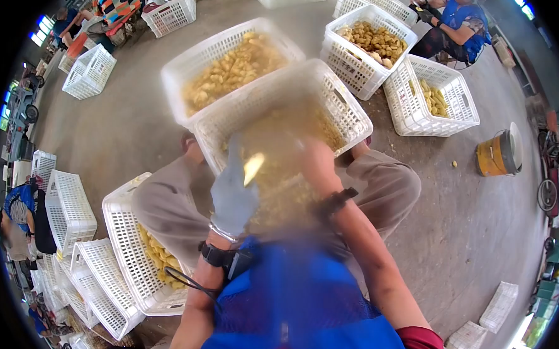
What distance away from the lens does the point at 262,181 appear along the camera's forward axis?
2.757 ft

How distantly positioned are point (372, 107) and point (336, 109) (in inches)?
13.40

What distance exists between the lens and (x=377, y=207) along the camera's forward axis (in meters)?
0.409

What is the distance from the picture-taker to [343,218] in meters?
0.370

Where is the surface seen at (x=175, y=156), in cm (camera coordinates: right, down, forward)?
(-50.8, -9.2, 84.5)

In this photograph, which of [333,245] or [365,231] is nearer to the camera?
[365,231]

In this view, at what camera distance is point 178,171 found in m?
0.586

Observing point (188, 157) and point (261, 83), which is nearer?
point (261, 83)

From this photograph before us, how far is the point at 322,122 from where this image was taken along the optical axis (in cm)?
86.6

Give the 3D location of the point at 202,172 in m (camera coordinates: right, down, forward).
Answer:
(-0.275, -0.007, 0.653)

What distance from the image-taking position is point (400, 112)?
81.8 cm

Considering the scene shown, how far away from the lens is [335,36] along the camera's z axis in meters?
0.664

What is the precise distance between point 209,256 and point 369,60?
2.894 ft

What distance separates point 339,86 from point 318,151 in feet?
1.240

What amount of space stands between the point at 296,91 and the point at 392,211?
611mm

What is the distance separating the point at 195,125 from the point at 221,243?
41.1 cm

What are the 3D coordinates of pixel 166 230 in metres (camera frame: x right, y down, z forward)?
(-0.287, 0.138, 0.412)

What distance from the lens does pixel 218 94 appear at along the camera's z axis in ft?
2.456

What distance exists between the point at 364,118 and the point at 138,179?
0.814 m

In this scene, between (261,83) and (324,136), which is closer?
(261,83)

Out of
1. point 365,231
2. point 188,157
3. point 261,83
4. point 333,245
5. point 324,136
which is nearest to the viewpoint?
point 365,231

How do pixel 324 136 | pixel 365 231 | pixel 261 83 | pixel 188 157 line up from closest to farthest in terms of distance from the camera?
pixel 365 231
pixel 261 83
pixel 188 157
pixel 324 136

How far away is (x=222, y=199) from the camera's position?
31.8 cm
